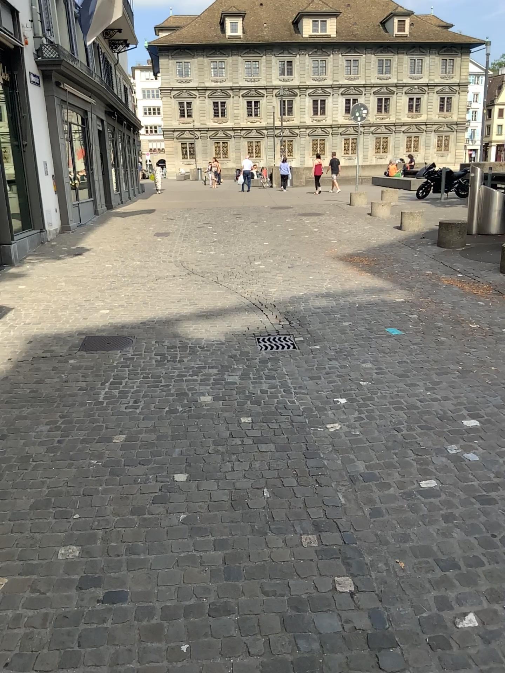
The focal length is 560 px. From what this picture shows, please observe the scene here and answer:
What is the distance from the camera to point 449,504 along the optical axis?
279 cm

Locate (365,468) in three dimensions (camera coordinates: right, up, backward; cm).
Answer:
(65, -79, -318)

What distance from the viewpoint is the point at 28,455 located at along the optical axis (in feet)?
10.9

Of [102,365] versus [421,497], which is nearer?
[421,497]

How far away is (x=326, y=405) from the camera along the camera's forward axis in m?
4.07

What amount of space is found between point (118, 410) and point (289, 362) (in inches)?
65.0

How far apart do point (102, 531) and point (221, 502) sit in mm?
596

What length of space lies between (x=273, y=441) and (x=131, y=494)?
38.7 inches

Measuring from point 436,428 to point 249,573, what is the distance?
5.83ft

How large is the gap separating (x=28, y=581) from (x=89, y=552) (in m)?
0.27

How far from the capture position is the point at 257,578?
231cm

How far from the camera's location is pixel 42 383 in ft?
14.5

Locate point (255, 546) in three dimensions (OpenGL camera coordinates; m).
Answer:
(0.02, -0.98, -2.52)

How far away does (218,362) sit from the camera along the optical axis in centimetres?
497

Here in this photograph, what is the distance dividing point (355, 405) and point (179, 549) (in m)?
1.94

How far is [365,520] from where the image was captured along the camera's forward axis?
2.70m

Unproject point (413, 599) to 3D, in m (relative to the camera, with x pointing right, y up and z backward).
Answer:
(0.63, -1.06, -2.19)

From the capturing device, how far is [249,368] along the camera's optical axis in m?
4.84

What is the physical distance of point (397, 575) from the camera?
2.32m
